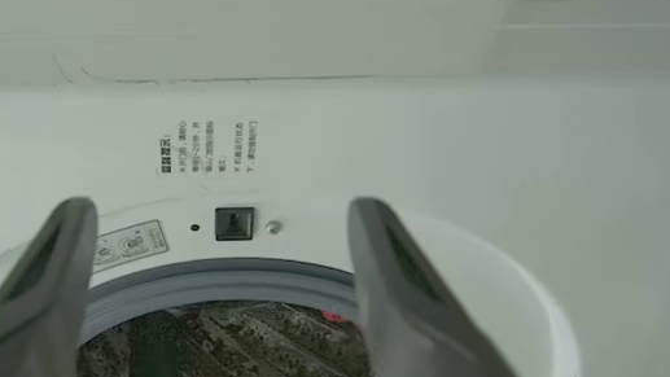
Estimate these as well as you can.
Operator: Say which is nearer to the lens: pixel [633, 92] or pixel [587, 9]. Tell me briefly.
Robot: Between pixel [633, 92] and pixel [587, 9], the one that comes first in depth is pixel [633, 92].
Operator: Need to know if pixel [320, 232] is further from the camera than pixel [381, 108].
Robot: yes
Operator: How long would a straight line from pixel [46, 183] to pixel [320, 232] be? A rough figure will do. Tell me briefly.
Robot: A straight line from pixel [46, 183] to pixel [320, 232] would be 158mm long.
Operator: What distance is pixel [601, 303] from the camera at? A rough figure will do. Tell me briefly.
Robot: The camera is separated from pixel [601, 303] by 431mm.
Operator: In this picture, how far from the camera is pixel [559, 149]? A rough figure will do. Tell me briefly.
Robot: From where the picture was taken, pixel [559, 149] is about 348mm away.
